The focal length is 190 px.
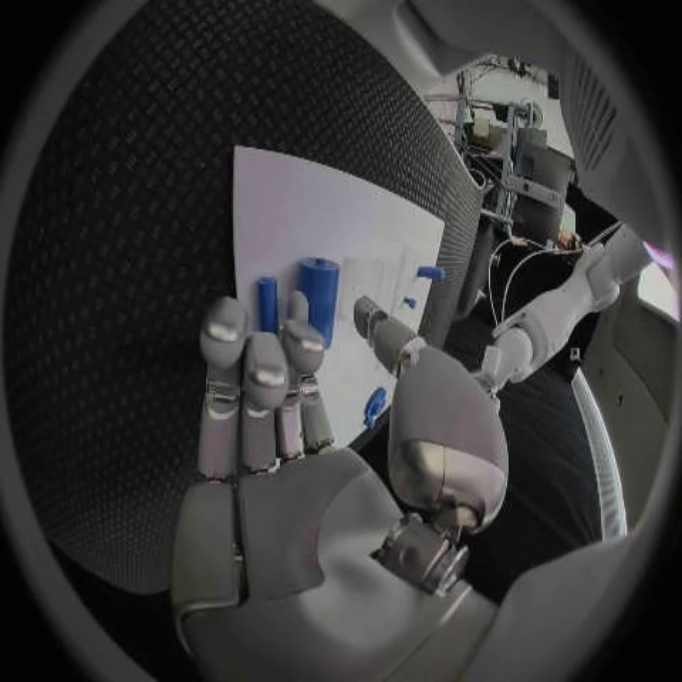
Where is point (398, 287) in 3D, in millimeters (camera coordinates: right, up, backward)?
(96, 64, -277)

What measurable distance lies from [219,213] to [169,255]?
3.9 centimetres

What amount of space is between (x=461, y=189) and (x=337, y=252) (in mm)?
409

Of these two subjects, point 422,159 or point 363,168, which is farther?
point 422,159

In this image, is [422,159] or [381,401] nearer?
[422,159]

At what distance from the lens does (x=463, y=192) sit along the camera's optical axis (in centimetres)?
36.5

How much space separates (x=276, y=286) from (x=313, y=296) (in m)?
0.029

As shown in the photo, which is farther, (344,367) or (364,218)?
(344,367)

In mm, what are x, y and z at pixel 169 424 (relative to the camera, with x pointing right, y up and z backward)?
(-143, -58, -122)

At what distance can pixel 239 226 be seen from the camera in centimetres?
11.0

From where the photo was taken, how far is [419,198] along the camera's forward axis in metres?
0.245

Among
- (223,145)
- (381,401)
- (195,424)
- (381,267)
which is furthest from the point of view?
(381,401)

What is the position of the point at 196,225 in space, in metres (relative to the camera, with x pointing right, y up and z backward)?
(-0.089, 0.059, -0.095)

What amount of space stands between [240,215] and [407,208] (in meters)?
0.215

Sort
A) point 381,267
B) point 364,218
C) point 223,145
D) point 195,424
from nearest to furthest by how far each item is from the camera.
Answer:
point 223,145, point 195,424, point 364,218, point 381,267

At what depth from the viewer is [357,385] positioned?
0.315 metres

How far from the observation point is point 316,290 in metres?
0.143

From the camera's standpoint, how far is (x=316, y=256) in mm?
164

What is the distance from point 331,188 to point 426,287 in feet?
0.991

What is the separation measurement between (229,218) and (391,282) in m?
0.218

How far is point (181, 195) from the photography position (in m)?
0.080

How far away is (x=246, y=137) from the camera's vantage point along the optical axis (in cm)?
9.0

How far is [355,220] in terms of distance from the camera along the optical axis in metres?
0.179
